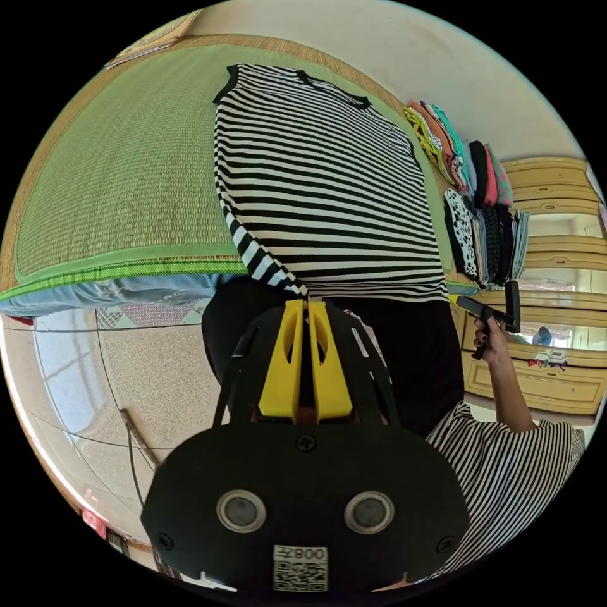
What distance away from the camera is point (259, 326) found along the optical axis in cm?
9.8

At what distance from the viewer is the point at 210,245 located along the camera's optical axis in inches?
5.93

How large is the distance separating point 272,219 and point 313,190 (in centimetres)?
8.0

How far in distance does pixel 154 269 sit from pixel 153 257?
12 millimetres

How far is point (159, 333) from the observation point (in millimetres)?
502

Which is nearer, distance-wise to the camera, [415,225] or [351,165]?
[351,165]

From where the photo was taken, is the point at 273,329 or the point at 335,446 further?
the point at 273,329

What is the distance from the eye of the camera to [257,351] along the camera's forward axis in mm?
84

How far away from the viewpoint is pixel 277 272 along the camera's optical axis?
15.7cm

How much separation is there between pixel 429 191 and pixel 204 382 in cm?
100.9

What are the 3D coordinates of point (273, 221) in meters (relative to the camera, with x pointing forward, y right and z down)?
(0.184, -0.039, -0.098)

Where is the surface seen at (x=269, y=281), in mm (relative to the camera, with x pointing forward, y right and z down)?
(172, -38, -28)

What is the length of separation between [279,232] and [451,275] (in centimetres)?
54.1

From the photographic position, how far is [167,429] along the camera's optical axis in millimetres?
488

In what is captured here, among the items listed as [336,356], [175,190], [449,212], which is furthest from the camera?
[449,212]

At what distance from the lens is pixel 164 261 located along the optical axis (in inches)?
5.14

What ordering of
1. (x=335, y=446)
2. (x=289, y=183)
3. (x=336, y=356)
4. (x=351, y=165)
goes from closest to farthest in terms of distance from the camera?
(x=335, y=446)
(x=336, y=356)
(x=289, y=183)
(x=351, y=165)

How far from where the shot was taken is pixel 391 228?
28.1cm

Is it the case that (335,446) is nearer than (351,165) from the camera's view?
Yes

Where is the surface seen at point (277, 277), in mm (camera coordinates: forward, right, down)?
(162, -28, -30)

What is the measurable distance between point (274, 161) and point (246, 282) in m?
0.165

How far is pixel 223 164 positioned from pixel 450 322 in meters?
0.490

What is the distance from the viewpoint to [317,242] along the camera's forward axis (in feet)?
0.689
